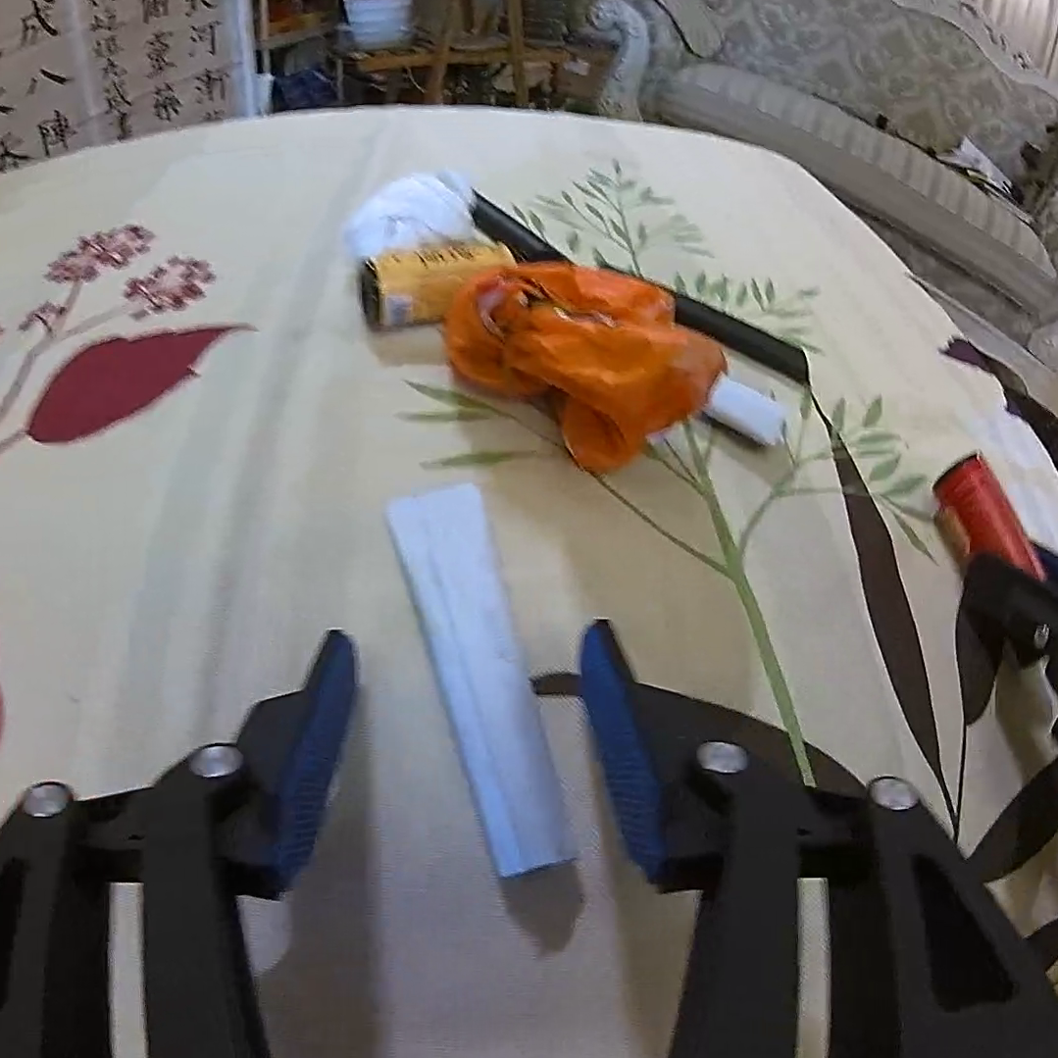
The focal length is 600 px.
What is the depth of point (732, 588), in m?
0.143
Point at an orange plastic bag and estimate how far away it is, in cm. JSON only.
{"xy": [577, 347], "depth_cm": 12.7}
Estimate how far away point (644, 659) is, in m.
0.131
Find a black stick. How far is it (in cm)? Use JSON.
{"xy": [739, 336], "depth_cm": 19.9}
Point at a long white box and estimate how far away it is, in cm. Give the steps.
Pixel: (478, 680)
Edge pixels: (440, 693), (526, 670)
Size in the image = sqrt((526 - 440)^2 + (693 - 670)^2) = 89 px
True size: about 1.8 cm
Depth = focal length * true size / size in the image = 600 * 1.8 / 89 = 12.1 cm
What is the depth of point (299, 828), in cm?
7.3
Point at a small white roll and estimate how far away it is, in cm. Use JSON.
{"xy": [748, 413], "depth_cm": 16.6}
